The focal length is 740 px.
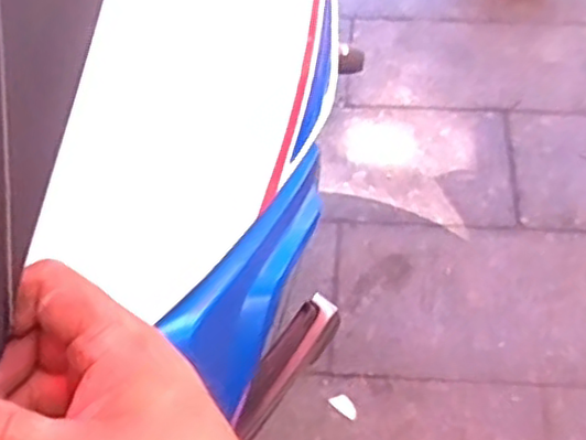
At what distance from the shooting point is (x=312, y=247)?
3.989 ft

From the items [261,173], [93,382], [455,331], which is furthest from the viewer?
[455,331]

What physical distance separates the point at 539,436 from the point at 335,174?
0.590 meters

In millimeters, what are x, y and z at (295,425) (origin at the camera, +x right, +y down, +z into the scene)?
(5, 282, 986)

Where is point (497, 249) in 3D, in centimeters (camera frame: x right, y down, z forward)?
(33.8, 5.1, 120.0)

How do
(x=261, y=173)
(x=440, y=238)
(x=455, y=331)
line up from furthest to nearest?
(x=440, y=238)
(x=455, y=331)
(x=261, y=173)

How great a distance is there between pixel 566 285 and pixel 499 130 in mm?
390

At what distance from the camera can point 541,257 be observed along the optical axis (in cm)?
119.4

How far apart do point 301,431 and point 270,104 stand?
2.101ft

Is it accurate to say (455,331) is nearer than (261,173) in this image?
No

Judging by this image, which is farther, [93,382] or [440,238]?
[440,238]

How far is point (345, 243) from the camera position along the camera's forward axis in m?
1.237

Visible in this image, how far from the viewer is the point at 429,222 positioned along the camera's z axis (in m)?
1.255

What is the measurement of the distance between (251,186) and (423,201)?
2.970ft

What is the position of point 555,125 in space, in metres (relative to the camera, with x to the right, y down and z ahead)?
(0.510, -0.179, 1.432)

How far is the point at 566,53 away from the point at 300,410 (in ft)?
3.460

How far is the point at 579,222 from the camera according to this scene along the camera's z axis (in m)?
1.285

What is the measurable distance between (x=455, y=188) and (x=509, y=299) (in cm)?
25.7

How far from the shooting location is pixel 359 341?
109.9 cm

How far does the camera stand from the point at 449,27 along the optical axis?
67.33 inches

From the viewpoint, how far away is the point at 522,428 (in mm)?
984

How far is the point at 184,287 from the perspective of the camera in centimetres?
42.4
